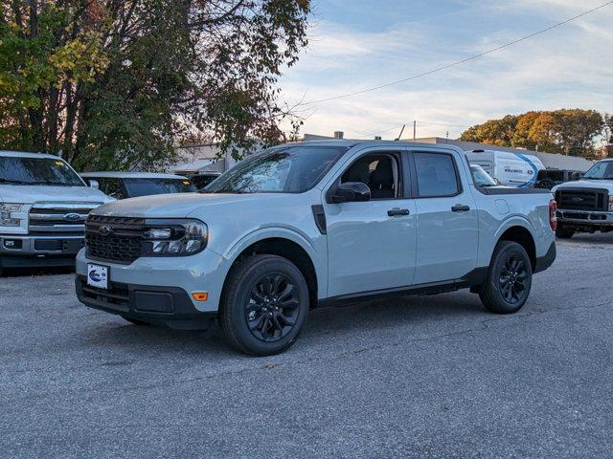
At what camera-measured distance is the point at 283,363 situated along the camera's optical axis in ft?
16.7

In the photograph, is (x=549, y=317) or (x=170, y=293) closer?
(x=170, y=293)

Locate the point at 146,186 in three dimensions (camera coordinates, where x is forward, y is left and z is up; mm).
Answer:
(11695, 2856, 759)

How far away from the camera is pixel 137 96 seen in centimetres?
1644

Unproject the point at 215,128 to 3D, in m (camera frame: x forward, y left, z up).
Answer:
(17.11, 2.36, 2.63)

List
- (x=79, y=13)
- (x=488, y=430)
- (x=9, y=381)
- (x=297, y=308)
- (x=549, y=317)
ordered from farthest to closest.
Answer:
(x=79, y=13), (x=549, y=317), (x=297, y=308), (x=9, y=381), (x=488, y=430)

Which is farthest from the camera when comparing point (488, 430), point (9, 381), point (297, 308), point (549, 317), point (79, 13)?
point (79, 13)

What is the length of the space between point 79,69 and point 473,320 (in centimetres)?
957

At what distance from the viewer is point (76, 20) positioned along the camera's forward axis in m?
14.4

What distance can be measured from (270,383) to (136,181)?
7.92 m

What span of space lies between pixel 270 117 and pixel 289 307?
1298 centimetres

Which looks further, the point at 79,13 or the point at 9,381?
the point at 79,13

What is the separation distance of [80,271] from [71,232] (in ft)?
14.4

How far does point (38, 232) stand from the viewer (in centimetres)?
945

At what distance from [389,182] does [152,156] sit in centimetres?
1081

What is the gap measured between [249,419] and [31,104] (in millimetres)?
10874

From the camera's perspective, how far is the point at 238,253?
505cm

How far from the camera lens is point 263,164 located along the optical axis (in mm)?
6344

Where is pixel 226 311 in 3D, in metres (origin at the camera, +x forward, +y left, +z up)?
(5.02, 0.61, -0.63)

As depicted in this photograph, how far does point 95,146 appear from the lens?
16016 millimetres

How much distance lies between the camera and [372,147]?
20.3ft

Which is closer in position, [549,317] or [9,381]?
[9,381]

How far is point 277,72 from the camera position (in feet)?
57.6
